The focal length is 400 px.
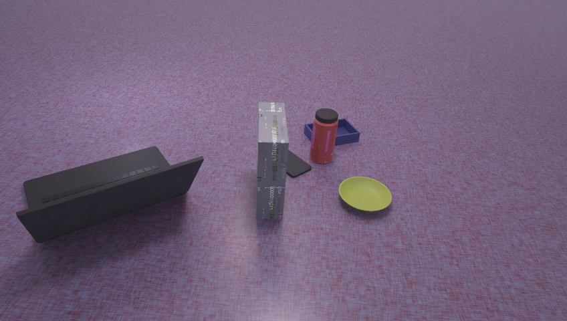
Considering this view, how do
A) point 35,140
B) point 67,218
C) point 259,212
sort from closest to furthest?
point 67,218 < point 259,212 < point 35,140

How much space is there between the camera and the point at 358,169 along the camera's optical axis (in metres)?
1.067

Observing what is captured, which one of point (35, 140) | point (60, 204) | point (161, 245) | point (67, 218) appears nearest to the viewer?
point (60, 204)

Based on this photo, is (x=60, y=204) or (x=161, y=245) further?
(x=161, y=245)

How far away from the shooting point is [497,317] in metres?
0.722

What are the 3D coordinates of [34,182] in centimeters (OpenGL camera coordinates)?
(-58.0, -5.2, -92.7)

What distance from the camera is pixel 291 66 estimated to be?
161.4cm

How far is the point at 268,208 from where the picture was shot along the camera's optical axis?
87.6 cm

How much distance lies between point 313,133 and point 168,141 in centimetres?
41.3

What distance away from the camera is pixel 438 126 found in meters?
1.287

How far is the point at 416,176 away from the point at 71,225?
82.2 cm

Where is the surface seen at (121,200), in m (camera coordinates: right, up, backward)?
(-0.319, -0.080, -0.785)

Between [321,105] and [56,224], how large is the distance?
2.894 feet

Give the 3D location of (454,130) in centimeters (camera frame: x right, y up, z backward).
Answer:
(54.6, 9.7, -127.2)

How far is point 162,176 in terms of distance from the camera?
0.759 metres

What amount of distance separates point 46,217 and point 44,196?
242 millimetres

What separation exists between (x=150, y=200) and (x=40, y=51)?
1.108 meters

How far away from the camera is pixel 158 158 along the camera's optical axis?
1032 millimetres

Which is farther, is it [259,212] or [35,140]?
[35,140]

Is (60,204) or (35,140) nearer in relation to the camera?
(60,204)

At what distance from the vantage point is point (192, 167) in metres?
0.791

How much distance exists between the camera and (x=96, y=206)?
751 mm

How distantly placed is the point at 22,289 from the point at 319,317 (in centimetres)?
53.1
